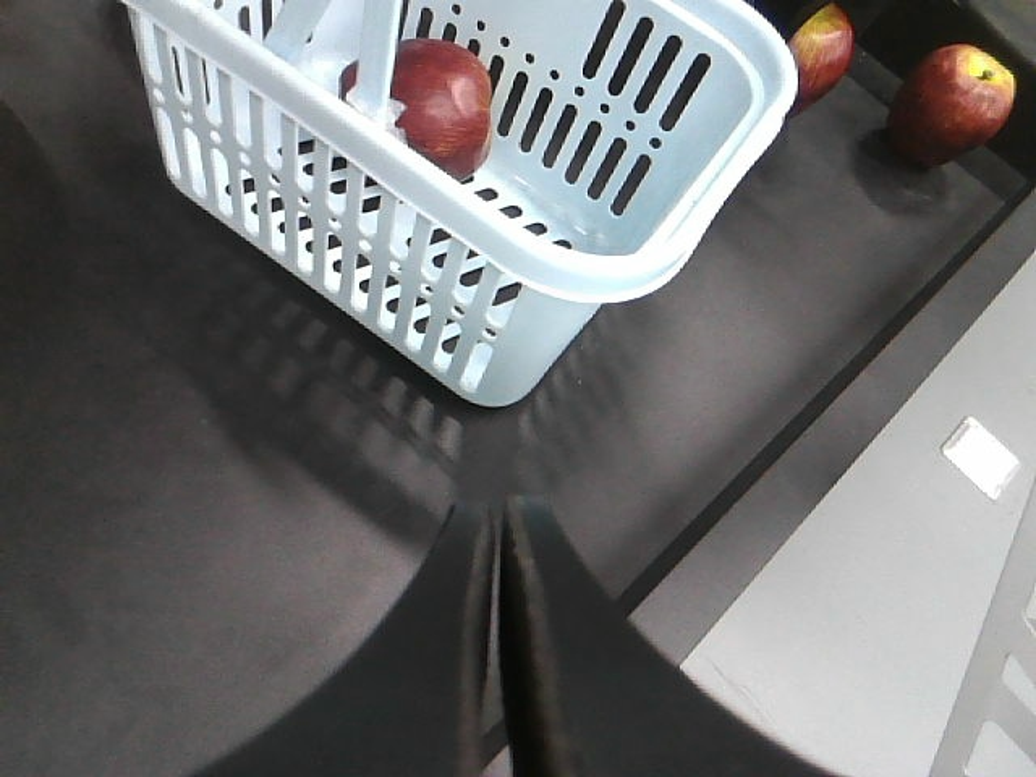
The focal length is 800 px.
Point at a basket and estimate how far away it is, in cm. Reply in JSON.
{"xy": [670, 104], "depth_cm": 41.8}
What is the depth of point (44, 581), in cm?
30.4
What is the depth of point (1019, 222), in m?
0.481
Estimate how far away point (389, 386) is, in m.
0.386
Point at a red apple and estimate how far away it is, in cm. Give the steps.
Position in the image: (441, 81)
Edge pixels: (403, 107), (488, 110)
Apparent size = √((488 − 403)² + (110 − 107)²) = 85 px
Actual size ≈ 4.5 cm
Depth = focal length × actual size ÷ apparent size = 800 × 4.5 ÷ 85 = 42.4 cm
